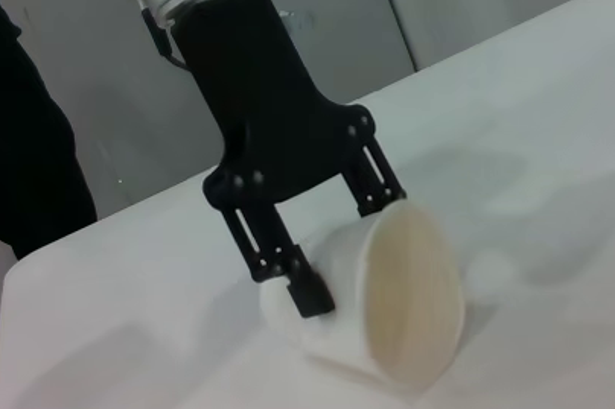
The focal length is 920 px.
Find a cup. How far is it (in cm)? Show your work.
Pixel: (404, 298)
Endpoints: (323, 238), (439, 377)
Span in the image = √((439 − 323)² + (377 − 238)²) = 181 px
True span ≈ 8.1 cm
Depth = focal length × true span ÷ span in the image = 920 × 8.1 ÷ 181 = 41.2 cm
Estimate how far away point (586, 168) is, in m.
0.534
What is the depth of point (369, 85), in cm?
220.2
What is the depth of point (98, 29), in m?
1.994
